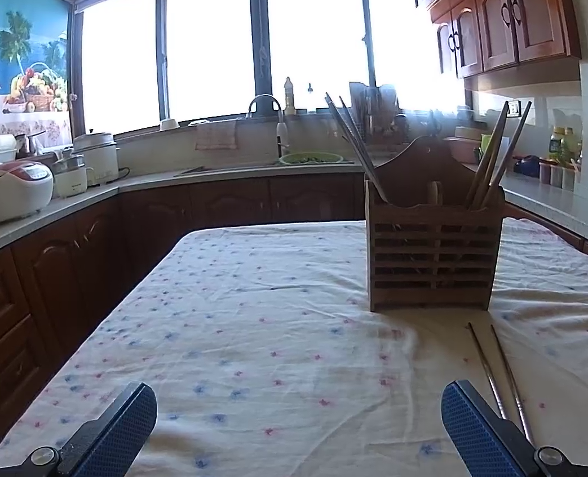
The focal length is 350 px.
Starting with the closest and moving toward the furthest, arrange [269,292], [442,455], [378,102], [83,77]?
[442,455] → [269,292] → [378,102] → [83,77]

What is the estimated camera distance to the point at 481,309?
34.3 centimetres

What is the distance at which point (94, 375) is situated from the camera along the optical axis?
262mm

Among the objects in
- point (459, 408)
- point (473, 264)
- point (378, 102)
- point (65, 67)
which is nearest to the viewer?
point (459, 408)

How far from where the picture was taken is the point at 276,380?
0.259 m

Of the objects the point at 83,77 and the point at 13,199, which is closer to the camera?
the point at 13,199

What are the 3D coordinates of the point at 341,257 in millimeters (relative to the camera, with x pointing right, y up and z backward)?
(71, -27, -523)

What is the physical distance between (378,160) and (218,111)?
106.2cm

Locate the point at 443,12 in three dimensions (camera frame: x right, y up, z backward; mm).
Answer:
(811, 1288, -1507)

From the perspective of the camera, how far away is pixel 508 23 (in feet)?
3.147

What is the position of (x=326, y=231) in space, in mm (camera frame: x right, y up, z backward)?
(59, 14, -649)

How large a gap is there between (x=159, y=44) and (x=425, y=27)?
167.2 cm

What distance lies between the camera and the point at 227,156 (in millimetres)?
1925

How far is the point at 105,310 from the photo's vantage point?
1294mm

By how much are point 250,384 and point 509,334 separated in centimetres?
25.4

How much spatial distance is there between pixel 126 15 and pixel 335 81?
4.998 feet

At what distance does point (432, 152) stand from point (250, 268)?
293mm

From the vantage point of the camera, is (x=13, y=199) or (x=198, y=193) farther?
(x=198, y=193)

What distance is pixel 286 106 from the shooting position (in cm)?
185.8

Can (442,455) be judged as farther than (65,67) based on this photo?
No

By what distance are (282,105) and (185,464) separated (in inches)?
78.17

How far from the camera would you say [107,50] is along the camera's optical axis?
191.6 cm

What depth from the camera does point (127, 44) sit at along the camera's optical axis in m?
1.909
